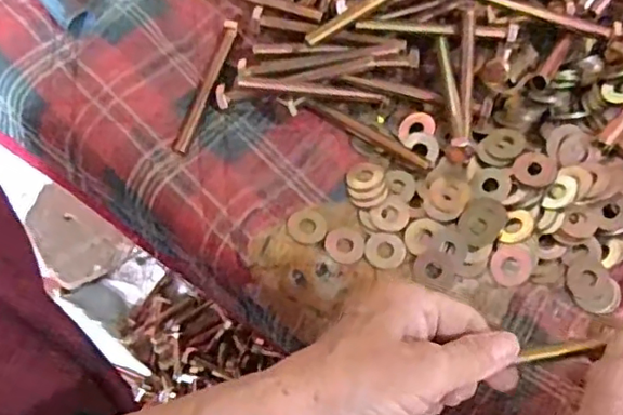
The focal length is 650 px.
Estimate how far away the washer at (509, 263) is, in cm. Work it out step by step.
Edge pixels: (488, 264), (535, 264)
True span ≈ 2.8 cm
Span in pixels = 535 - 488 = 47 px
Distance from the camera = focal length · true span / span in pixels = 650 · 2.8 / 47 = 38.7 cm
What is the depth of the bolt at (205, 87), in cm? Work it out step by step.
Edge pixels: (235, 21), (178, 154)
True span ≈ 9.8 cm
Span in pixels = √((235 - 178)² + (154 - 21)²) = 145 px
Distance from the camera = focal length · true span / span in pixels = 650 · 9.8 / 145 = 43.9 cm
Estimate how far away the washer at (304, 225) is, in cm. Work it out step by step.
Edge pixels: (285, 226), (328, 226)
True span ≈ 2.7 cm
Span in pixels = 328 - 285 = 43 px
Distance from the camera = focal length · true span / span in pixels = 650 · 2.7 / 43 = 40.8 cm
